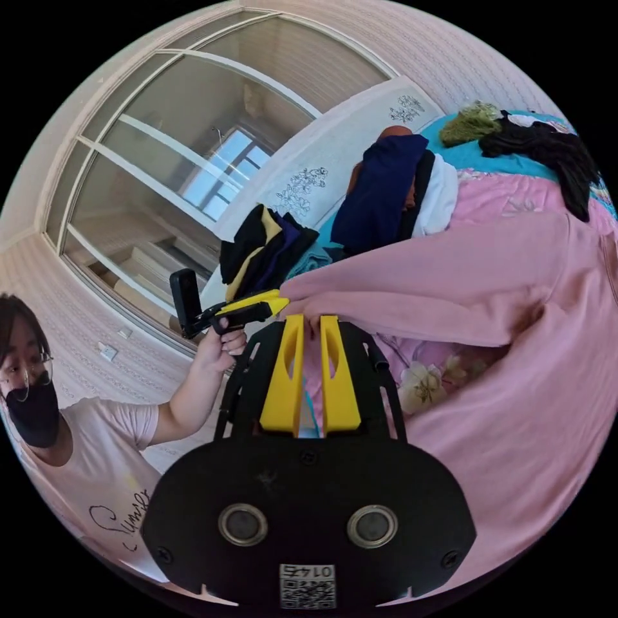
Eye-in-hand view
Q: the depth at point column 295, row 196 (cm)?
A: That's 72.8 centimetres.
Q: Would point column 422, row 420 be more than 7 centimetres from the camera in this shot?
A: Yes
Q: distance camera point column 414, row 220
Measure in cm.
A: I'd say 27.9 centimetres.
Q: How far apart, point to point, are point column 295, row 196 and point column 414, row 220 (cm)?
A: ~64.2 centimetres
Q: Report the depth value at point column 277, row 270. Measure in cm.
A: 44.5 centimetres, roughly.
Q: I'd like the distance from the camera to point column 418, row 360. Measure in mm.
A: Roughly 220 millimetres from the viewpoint.
